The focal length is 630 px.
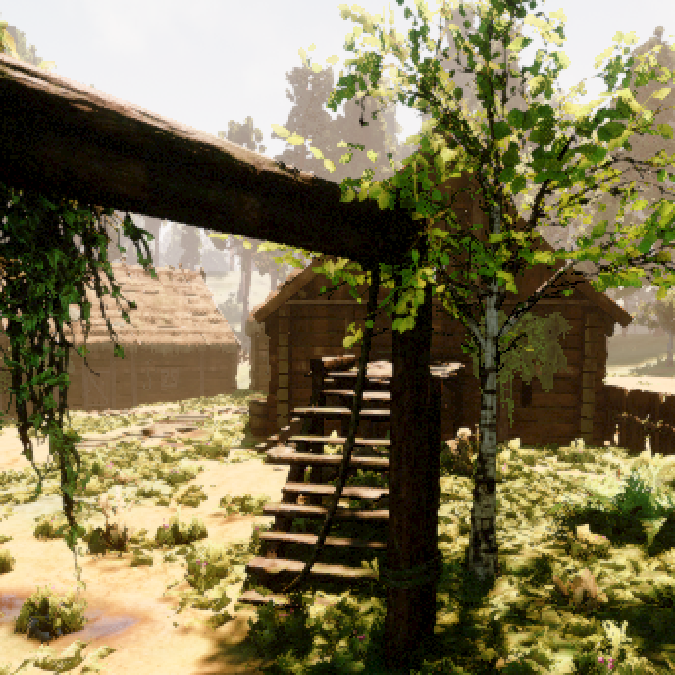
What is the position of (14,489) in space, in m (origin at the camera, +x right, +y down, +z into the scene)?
(-5.46, 2.60, 10.20)

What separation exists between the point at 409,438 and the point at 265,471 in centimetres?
637

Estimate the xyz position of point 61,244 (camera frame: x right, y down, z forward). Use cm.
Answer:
(-109, -35, 251)

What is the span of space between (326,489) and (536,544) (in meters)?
2.30

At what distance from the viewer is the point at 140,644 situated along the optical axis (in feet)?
17.0

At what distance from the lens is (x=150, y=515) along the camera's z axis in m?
8.76

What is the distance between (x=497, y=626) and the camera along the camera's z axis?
16.1 feet

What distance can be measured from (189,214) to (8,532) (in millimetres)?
7095

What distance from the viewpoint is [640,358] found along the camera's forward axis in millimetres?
45878

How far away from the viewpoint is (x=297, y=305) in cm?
1672

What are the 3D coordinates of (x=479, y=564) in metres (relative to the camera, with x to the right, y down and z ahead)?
(1.36, 2.19, 5.82)

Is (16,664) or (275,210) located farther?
(16,664)

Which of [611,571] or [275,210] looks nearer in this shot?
[275,210]

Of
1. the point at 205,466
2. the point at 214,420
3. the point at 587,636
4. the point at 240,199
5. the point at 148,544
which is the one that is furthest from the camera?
the point at 214,420

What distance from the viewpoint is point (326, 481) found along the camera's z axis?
9.36 meters

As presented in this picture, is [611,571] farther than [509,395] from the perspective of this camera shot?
No

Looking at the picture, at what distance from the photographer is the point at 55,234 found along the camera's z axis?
8.17 ft

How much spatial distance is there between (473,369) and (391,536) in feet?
39.2

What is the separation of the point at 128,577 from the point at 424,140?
5.84m

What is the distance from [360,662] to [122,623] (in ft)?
7.97

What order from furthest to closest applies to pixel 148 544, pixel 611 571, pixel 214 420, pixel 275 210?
1. pixel 214 420
2. pixel 148 544
3. pixel 611 571
4. pixel 275 210

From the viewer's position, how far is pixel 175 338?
1341 inches

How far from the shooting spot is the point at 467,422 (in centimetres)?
1620
